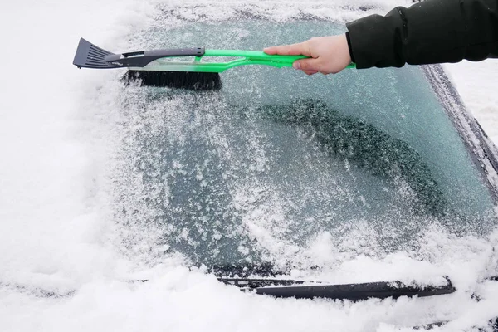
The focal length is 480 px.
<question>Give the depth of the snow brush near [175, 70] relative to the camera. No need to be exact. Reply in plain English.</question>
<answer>92cm.</answer>
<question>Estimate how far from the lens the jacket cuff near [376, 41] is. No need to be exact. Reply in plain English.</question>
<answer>Approximately 84cm.</answer>
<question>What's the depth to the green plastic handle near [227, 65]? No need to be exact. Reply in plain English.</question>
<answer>Depth: 91cm.</answer>
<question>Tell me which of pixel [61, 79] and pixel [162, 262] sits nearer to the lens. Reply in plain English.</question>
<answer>Pixel [162, 262], it seems.</answer>
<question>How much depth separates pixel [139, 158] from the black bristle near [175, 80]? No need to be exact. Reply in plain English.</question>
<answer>13cm behind.</answer>
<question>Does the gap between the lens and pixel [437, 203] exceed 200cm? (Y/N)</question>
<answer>N</answer>
